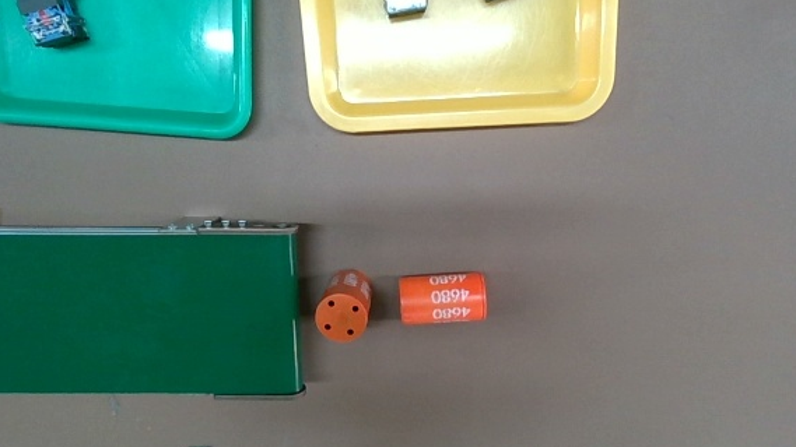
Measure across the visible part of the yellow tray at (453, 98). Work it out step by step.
Physical span ≈ 26.5 cm
Edge pixels: (304, 32), (616, 32)
Span in the image = 616 - 304 = 312 px
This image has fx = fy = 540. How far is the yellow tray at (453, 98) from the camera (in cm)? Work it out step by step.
Distance from the camera = focal length × physical span / span in the image = 540 × 26.5 / 312 = 45.9 cm
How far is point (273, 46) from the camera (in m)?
0.48
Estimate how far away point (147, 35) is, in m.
0.47
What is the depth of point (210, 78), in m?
0.48
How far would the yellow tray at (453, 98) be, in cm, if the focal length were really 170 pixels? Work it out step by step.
Distance from the camera = focal length × physical span / span in the image = 170 × 26.5 / 312 = 14.4 cm
